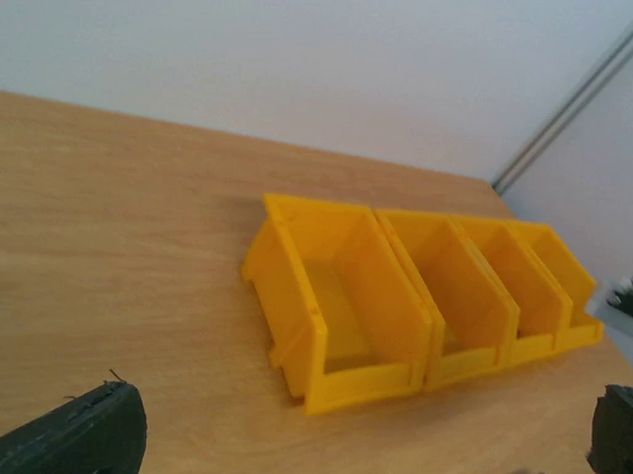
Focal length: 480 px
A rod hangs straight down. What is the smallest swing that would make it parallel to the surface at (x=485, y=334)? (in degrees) 0
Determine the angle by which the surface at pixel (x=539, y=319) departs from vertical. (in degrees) 1
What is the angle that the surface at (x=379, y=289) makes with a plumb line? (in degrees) 0
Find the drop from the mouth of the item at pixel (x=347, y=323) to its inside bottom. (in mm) 77
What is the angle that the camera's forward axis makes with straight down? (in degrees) 53
